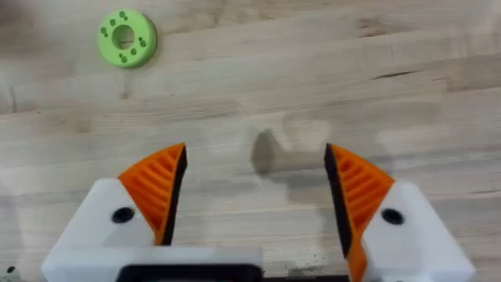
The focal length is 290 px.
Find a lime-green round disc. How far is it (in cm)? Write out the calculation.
Position in the image: (131, 57)
Edges: (98, 38), (156, 38)
Size in the image = 156 - 98 = 58 px
Real size ≈ 9.2 cm
Depth = focal length * real size / size in the image = 290 * 9.2 / 58 = 46.0 cm
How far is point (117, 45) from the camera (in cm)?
44.7
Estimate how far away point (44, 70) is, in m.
0.48
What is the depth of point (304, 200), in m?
0.42
